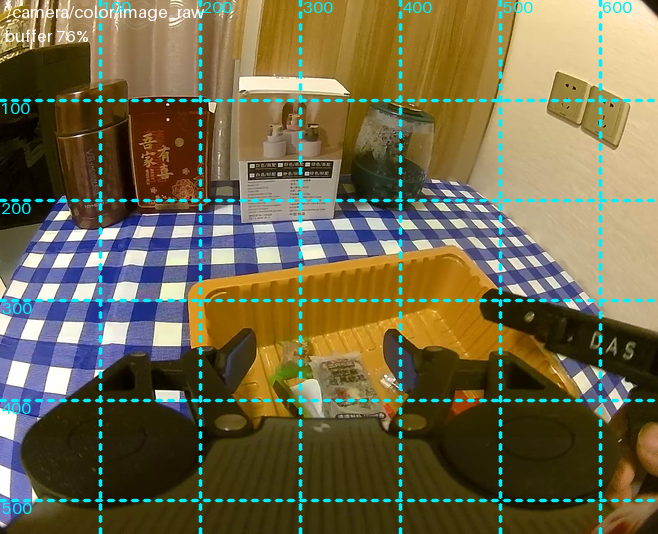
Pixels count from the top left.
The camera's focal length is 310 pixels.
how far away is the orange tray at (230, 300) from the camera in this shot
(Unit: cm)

around 23.7 cm

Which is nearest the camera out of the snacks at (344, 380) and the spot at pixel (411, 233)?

the snacks at (344, 380)

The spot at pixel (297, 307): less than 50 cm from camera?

yep

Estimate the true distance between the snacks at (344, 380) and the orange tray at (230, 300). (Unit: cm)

around 10.8 cm

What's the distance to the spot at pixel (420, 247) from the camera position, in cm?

around 42.4 cm

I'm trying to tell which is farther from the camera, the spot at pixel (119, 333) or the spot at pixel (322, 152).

the spot at pixel (322, 152)

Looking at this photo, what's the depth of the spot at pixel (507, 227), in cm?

around 52.2 cm

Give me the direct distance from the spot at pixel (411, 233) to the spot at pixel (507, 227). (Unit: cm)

around 24.2 cm

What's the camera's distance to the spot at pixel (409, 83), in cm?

around 47.7 cm

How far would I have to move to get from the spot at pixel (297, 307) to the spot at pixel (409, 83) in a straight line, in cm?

around 45.9 cm

